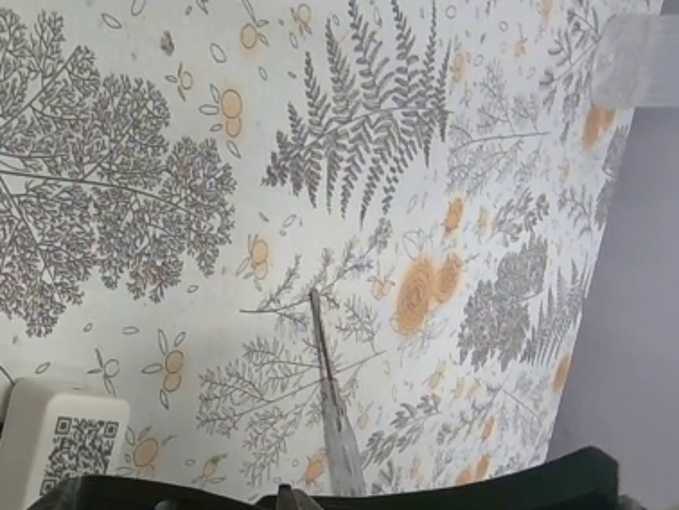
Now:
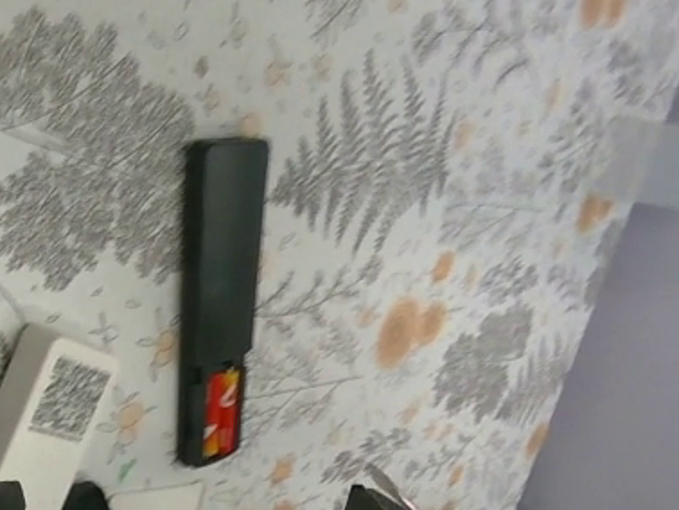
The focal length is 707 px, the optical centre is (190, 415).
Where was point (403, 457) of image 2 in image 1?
[434, 423]
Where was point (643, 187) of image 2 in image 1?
[649, 89]
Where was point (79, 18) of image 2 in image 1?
[15, 10]
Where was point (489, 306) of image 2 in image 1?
[504, 246]
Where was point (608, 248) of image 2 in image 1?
[614, 160]
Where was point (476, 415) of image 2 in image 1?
[502, 362]
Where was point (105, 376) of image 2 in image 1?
[113, 424]
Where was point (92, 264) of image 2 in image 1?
[78, 297]
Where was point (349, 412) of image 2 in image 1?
[375, 391]
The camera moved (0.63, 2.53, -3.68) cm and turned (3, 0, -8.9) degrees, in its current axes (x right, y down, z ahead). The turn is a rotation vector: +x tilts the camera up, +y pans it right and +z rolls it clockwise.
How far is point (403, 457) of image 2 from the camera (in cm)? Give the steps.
In image 1: (434, 423)
Lens distortion: small
Without the rotation = (434, 423) rotated by (-3, 0, 8.9) degrees = (428, 498)
Disparity in y = 498 - 457 = 41 px
Pixels from centre = 498 - 415 = 83 px
Depth = (focal length * move down - pixels from centre * move ahead) / disparity = (707 * 2.53 - 83 * (-3.68)) / 41 = (1788.71 - (-305.44)) / 41 = 2094.15 / 41 = 51.1 cm
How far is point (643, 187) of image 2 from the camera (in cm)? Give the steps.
In image 1: (649, 89)
Lens distortion: too large to triangulate
Estimated depth: about 54.6 cm
